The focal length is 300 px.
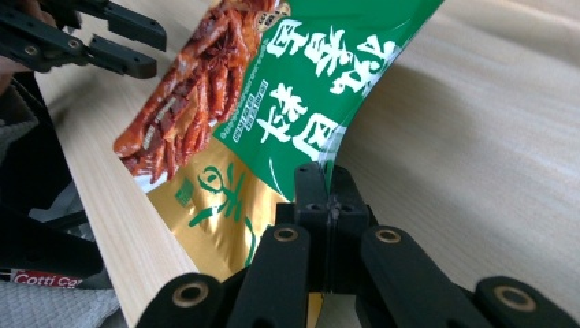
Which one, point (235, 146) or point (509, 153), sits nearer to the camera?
point (509, 153)

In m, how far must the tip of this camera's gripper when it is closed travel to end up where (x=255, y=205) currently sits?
0.051

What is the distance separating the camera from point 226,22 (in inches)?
7.94

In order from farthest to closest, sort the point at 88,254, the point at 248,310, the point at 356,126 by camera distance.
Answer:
the point at 88,254, the point at 356,126, the point at 248,310

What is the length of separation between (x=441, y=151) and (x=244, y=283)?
0.107 m

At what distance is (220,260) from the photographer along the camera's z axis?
0.155 m

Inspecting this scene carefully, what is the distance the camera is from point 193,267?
6.59 inches

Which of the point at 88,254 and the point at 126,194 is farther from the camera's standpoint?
the point at 88,254

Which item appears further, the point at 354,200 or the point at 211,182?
the point at 211,182

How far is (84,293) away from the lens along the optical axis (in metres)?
0.273

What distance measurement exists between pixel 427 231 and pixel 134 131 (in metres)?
0.202

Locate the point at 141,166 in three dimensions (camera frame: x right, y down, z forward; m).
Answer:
(-0.104, 0.002, 0.209)

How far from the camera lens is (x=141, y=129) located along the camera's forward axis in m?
0.215

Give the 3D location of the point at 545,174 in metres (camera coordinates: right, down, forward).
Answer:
(0.094, 0.004, 0.109)

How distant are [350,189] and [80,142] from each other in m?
0.284

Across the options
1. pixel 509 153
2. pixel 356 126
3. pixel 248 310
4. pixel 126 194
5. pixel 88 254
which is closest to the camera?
pixel 248 310

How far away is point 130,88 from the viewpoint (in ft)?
0.870

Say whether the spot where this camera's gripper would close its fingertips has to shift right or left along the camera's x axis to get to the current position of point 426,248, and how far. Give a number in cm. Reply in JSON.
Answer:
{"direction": "right", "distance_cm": 4.6}

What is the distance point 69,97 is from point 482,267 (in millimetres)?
391

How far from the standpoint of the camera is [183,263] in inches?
6.76

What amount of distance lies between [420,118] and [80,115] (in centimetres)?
31.2

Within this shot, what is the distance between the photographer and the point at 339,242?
0.259 ft

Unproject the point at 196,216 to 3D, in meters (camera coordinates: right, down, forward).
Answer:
(-0.054, 0.031, 0.173)

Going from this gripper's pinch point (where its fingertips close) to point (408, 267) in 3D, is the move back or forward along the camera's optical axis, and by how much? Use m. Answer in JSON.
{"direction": "back", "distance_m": 0.053}

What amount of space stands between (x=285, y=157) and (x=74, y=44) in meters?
0.171

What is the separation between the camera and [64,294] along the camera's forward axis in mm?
274

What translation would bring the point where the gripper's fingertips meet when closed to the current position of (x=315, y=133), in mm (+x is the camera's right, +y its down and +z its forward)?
(1, -19, 6)
